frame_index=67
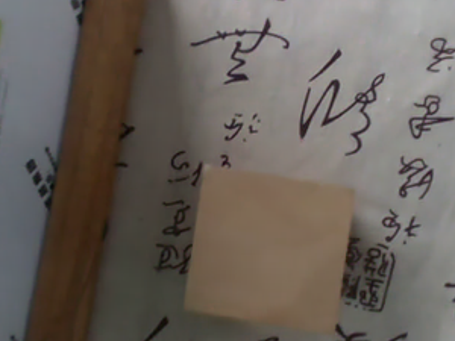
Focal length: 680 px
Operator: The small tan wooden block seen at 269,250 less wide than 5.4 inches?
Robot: Yes.
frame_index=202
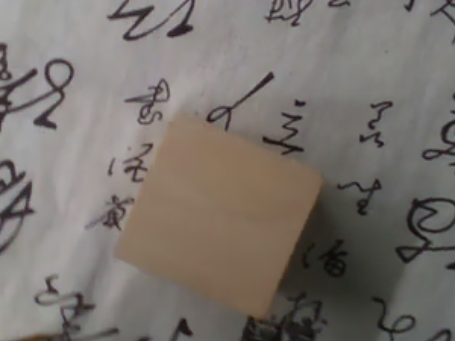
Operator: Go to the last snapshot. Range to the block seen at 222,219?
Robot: ~9.9 inches.
